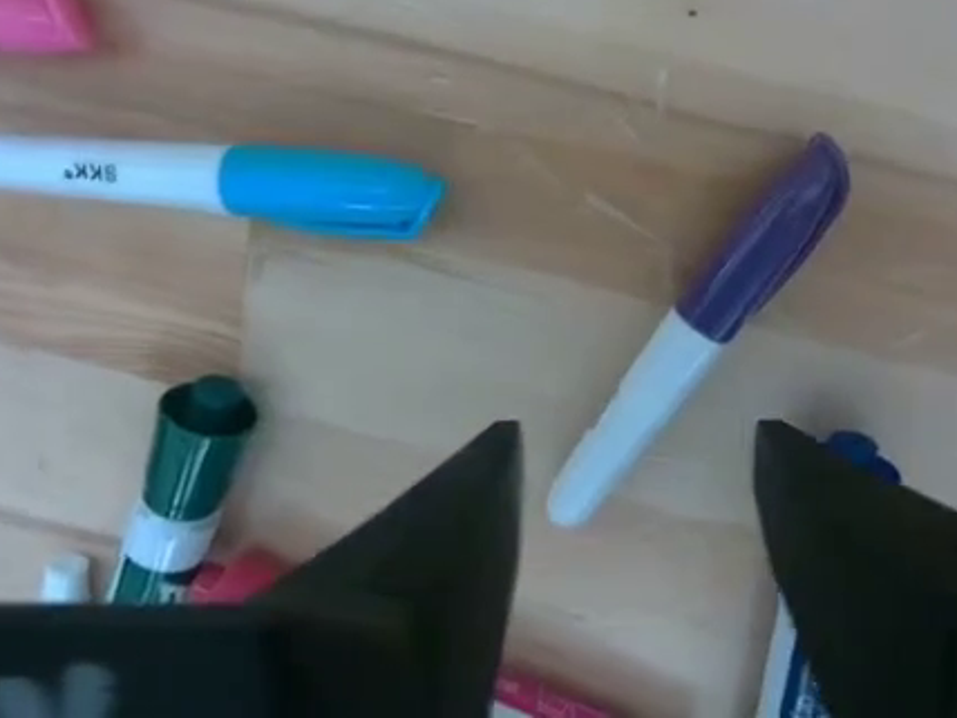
**Question:** Which side of the frame, right or left, would you cut away to lose the purple-capped marker at (712, 325) while keeping the blue-capped marker at (218, 180)?
**Answer:** Right

**Question:** If each half of the frame held a separate inventory, which half's inventory, left or right, would contain the green-capped marker at (182, 482)?
**Answer:** Left

**Question:** If a box is put right beside the purple-capped marker at (712, 325) on its left-hand side in the picture, is it horizontally closer to the blue-capped marker at (218, 180) than the purple-capped marker at (712, 325) is?
**Answer:** Yes

